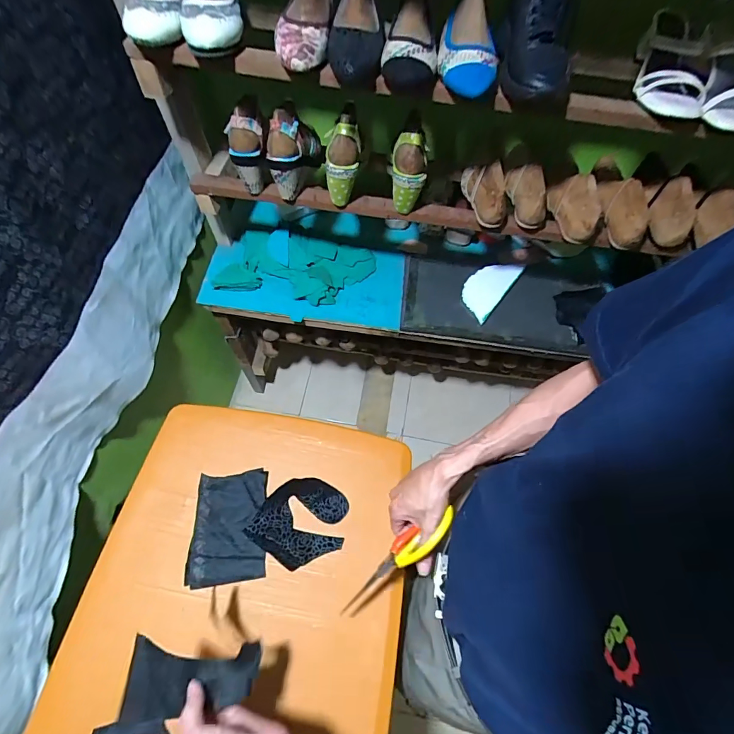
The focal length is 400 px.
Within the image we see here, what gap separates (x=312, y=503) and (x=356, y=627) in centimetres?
19.6

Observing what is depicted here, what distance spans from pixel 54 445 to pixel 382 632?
0.64 meters

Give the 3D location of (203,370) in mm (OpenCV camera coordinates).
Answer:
(-589, 14, 1422)

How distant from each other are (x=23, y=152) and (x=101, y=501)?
66.8 centimetres

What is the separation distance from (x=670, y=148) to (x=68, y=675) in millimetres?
1532

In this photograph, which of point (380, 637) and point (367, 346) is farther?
point (367, 346)

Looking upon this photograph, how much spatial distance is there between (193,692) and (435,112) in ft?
3.00

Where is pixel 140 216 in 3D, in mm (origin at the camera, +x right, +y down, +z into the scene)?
(-463, -307, 807)

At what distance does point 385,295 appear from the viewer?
105.1cm

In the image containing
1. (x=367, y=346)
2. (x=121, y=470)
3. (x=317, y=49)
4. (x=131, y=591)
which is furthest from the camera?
(x=367, y=346)

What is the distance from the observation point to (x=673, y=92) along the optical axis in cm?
62.4

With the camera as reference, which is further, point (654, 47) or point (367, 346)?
point (367, 346)

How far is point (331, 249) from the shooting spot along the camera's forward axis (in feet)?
3.50

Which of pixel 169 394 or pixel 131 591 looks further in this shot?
pixel 169 394

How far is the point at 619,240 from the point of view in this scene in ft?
2.62

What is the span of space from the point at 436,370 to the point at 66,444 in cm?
105.8

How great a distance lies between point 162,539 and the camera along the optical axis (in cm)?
65.1

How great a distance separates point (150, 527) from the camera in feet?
2.15

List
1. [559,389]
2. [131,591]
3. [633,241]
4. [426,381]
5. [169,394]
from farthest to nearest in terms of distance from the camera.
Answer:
[426,381]
[169,394]
[633,241]
[131,591]
[559,389]

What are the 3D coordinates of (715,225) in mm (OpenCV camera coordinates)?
(724, -293, 820)

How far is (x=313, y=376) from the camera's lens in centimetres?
160.4

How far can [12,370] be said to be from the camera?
567 mm

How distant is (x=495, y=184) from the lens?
763 millimetres
